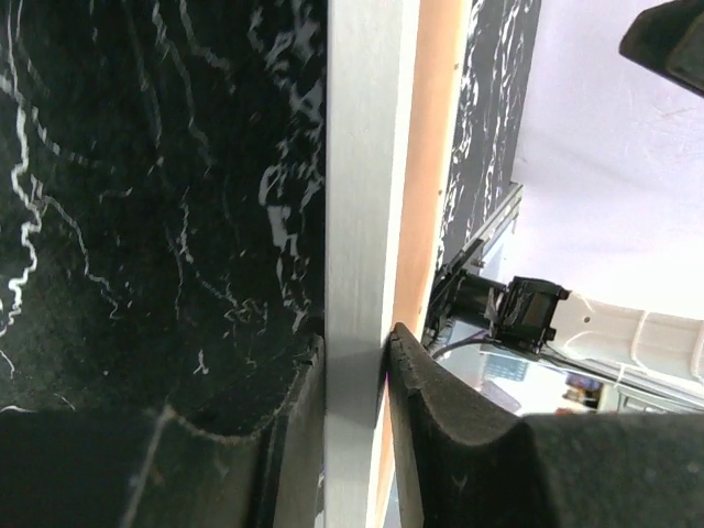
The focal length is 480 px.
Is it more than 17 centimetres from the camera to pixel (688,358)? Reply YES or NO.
YES
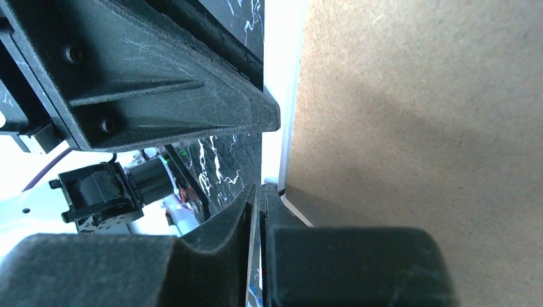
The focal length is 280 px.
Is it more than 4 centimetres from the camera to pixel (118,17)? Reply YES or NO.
YES
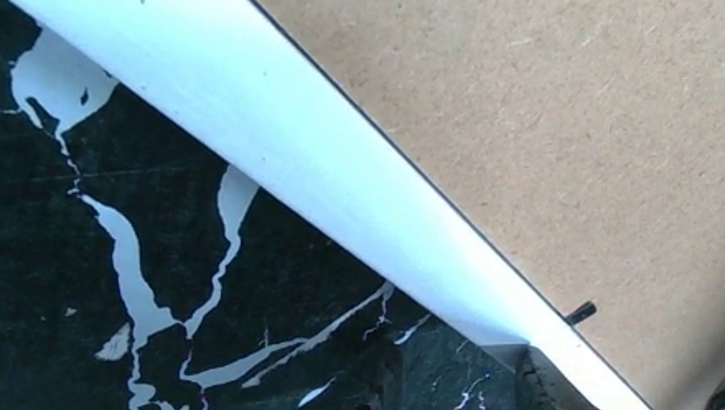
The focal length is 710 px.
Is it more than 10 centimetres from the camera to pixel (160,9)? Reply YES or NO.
NO
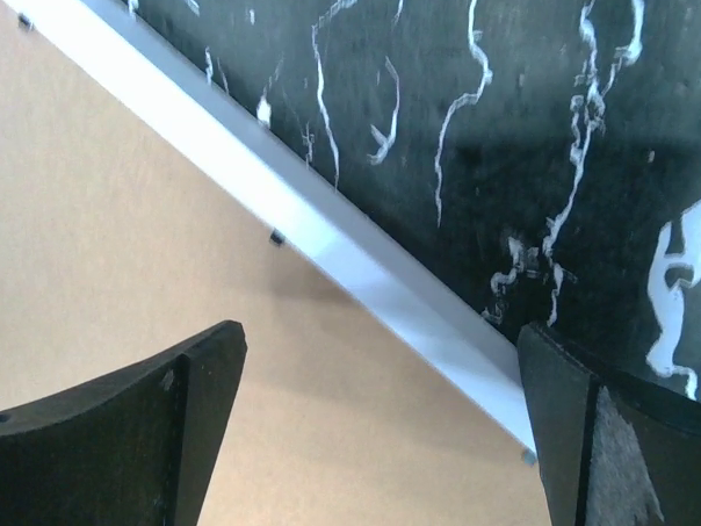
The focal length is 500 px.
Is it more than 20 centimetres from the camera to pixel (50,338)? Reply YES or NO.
YES
